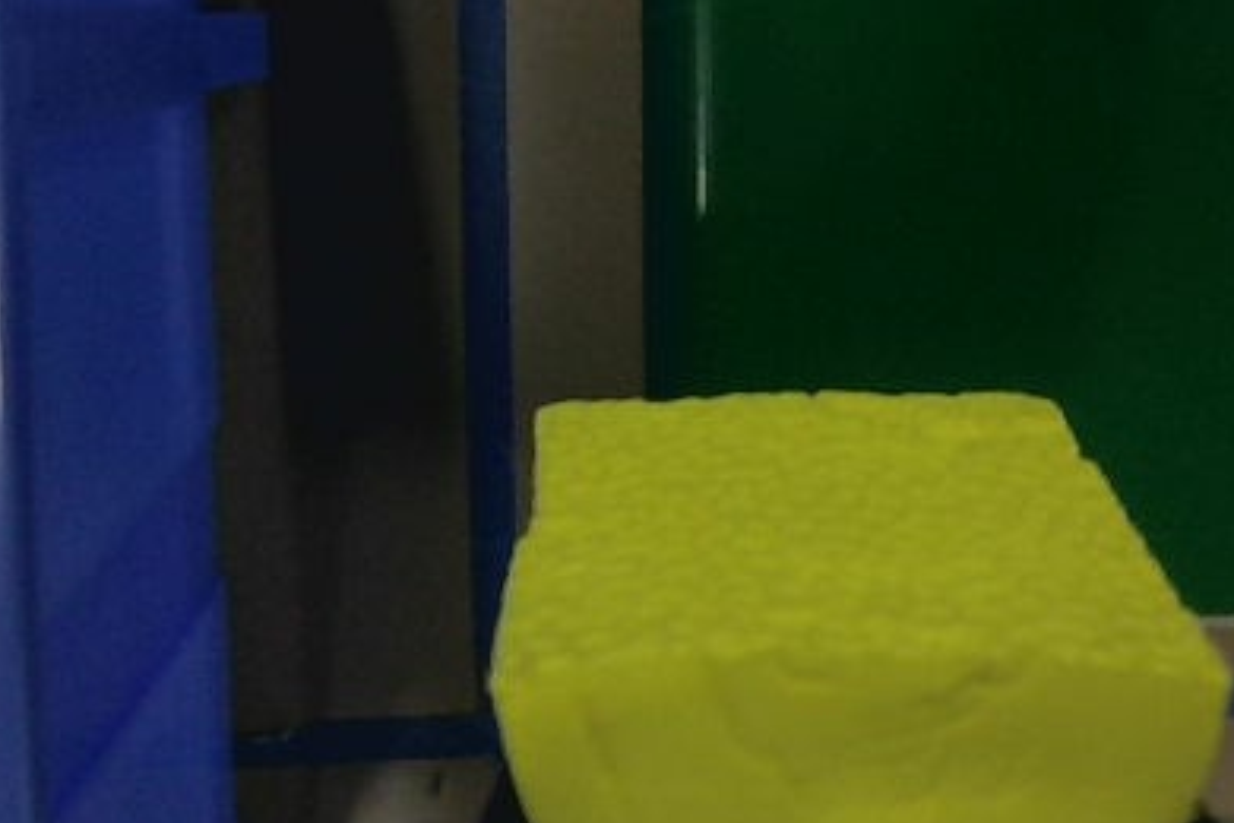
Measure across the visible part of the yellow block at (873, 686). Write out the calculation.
Physical size ≈ 5.8 cm
Endpoints: (492, 686), (1232, 686)
Size in the image = 1232 - 492 = 740 px
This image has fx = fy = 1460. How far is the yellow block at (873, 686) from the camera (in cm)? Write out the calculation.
Distance from the camera = focal length × physical size / size in the image = 1460 × 5.8 / 740 = 11.4 cm
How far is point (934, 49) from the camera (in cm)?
23.9
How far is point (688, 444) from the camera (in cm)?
14.8
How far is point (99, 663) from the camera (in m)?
0.220
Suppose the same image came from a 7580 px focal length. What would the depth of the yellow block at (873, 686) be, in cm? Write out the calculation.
Distance from the camera = focal length × physical size / size in the image = 7580 × 5.8 / 740 = 59.4 cm
